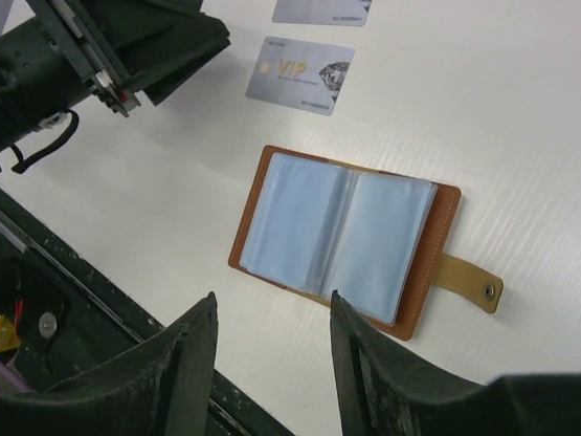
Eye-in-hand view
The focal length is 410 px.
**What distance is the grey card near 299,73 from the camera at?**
Looks like 32.9 cm.

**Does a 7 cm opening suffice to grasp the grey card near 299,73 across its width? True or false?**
true

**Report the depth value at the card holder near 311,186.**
I'd estimate 30.5 cm.

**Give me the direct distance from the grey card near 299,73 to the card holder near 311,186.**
Roughly 9.7 cm.

